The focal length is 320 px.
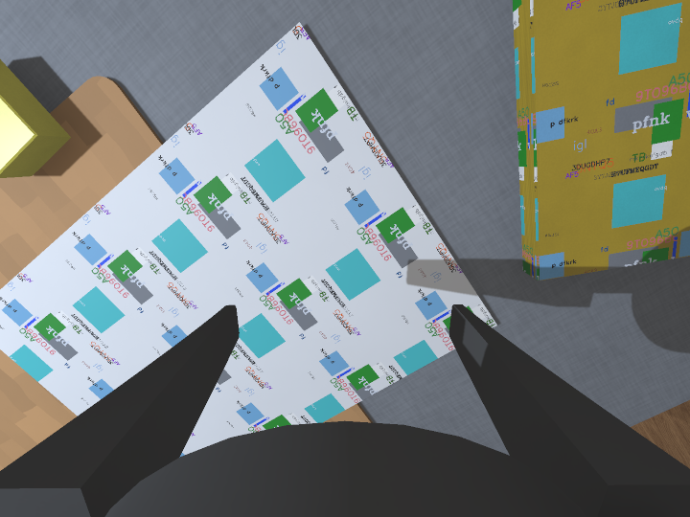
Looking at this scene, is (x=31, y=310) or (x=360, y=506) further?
(x=31, y=310)

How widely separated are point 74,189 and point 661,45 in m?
0.317

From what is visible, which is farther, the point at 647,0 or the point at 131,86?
the point at 131,86

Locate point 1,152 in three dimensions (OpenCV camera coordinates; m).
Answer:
(-0.178, -0.055, 0.167)

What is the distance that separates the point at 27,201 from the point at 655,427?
1.666 m

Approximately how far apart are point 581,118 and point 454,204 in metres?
0.071

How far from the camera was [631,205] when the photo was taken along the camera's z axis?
0.170 metres

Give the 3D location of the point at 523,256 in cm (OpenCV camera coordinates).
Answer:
(11.0, -0.1, 19.7)

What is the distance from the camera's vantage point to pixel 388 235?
19.5cm

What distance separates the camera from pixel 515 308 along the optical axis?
0.688 feet

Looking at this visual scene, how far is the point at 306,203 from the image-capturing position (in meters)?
0.191

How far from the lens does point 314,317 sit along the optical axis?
213 millimetres

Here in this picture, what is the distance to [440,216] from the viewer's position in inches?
7.61

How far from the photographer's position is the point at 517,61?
165 millimetres

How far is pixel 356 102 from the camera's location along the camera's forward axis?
0.176 meters

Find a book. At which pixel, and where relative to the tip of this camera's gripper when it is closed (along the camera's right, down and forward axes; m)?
(602, 133), offset (0.129, -0.087, 0.029)

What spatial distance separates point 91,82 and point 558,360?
0.332 meters

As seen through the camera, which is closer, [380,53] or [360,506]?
[360,506]
